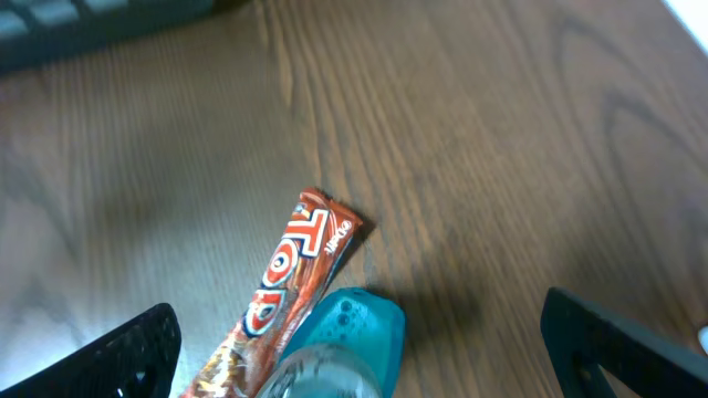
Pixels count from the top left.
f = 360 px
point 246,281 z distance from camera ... 10 inches
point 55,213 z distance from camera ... 10 inches
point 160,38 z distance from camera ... 12 inches
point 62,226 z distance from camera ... 10 inches
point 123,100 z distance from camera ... 11 inches
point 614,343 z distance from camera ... 3 inches
